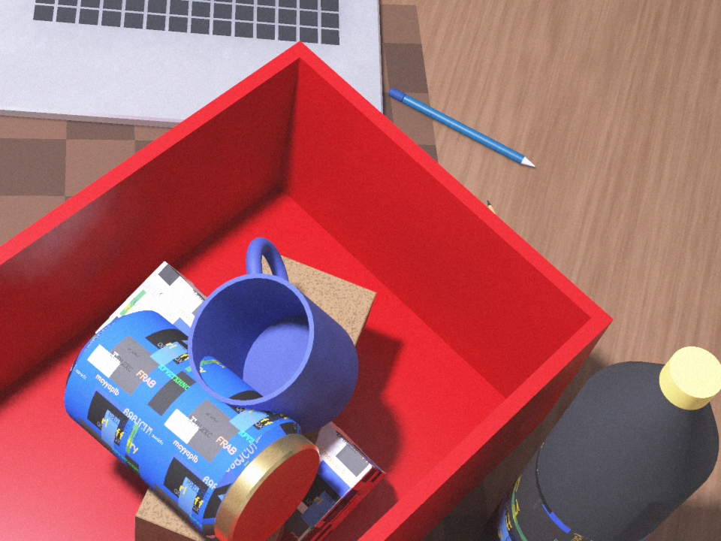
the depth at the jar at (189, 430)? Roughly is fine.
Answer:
78 cm
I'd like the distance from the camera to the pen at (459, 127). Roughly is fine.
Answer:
114 cm
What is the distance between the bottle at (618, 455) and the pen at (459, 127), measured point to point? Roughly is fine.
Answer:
47 cm
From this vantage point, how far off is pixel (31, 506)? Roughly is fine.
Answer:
92 cm
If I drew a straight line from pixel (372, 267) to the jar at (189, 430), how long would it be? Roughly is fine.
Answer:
30 cm
